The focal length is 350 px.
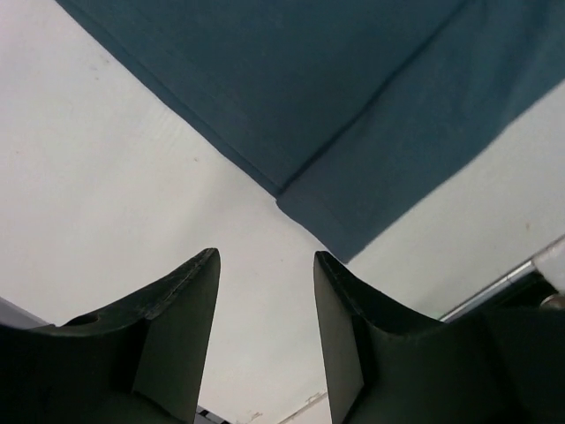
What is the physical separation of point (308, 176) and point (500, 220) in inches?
5.74

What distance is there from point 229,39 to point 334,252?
6.36 inches

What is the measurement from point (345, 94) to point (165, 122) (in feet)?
0.387

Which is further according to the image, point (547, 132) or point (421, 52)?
point (547, 132)

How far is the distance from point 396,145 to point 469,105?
48 mm

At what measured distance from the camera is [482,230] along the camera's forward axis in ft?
0.836

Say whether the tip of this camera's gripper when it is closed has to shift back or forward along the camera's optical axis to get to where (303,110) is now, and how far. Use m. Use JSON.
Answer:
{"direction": "forward", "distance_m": 0.070}

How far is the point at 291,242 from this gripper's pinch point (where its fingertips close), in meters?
0.118

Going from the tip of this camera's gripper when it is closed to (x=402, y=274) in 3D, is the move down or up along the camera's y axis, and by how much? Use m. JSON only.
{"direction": "down", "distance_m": 0.028}

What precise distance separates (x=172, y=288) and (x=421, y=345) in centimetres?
7.3

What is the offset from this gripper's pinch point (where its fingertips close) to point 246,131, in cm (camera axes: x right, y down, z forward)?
(-1.6, -7.4, 7.8)

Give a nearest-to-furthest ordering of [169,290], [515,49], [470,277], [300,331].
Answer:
1. [169,290]
2. [515,49]
3. [470,277]
4. [300,331]

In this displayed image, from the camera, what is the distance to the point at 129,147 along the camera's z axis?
237 mm

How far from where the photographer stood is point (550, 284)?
272 millimetres

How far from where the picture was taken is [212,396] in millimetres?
357

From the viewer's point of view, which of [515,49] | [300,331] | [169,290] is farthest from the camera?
[300,331]

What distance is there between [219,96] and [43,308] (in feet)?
0.840

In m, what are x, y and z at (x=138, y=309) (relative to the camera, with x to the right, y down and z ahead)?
(-0.034, 0.022, 0.083)

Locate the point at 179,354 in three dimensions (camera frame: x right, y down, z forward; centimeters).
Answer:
(-2.7, 3.7, 9.3)

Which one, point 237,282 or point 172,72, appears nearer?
point 172,72

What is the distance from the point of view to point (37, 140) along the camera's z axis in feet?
0.777

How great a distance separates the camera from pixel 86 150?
239 mm

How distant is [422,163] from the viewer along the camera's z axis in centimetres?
22.9

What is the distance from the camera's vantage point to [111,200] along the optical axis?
25.6cm

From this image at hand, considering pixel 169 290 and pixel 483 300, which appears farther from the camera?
pixel 483 300

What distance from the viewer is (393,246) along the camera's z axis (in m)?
0.264

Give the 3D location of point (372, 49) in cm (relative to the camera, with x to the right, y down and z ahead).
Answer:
(5.5, -9.9, 20.0)
